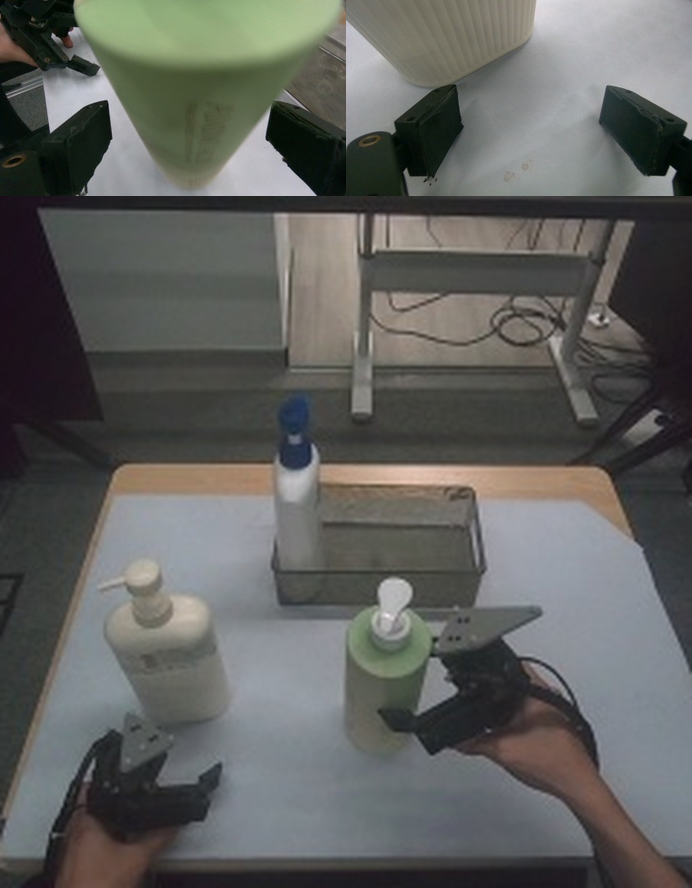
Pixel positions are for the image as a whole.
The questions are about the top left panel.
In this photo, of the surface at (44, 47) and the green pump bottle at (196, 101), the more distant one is the surface at (44, 47).
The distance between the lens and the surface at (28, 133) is 36.6 cm.
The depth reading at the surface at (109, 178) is 19.5 cm.
